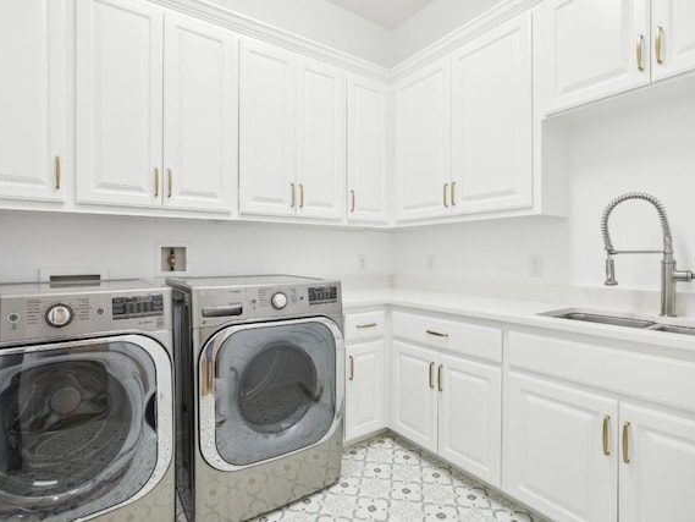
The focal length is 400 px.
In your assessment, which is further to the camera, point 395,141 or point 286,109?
point 395,141

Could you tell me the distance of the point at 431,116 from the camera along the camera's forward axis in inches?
94.3

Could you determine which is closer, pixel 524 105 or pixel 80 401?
pixel 80 401

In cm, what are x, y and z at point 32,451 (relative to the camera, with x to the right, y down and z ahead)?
(-102, 62, 128)

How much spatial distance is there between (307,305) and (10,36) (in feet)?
5.10

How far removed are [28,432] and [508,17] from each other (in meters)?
2.62

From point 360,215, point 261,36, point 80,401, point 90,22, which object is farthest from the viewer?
point 360,215

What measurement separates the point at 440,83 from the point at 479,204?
782 millimetres

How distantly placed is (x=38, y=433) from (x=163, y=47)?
1647 mm

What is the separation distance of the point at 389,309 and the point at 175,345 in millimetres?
1145

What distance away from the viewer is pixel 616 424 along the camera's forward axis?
138 centimetres

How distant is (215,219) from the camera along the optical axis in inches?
80.3

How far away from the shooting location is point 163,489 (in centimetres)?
148

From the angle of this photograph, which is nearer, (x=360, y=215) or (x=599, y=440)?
(x=599, y=440)

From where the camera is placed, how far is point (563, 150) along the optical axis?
2.03 meters

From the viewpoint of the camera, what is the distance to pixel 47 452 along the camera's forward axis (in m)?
1.30

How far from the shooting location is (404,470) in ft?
6.73

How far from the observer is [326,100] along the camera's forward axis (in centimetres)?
237

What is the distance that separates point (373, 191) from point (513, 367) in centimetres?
139

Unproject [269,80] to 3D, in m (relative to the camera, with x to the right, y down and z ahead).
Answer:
(-0.42, -0.98, 2.14)

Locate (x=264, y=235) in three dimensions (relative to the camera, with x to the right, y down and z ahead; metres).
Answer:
(-0.52, -0.16, 2.48)

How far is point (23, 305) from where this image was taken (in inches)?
49.0

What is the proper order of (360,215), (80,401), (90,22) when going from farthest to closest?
1. (360,215)
2. (90,22)
3. (80,401)
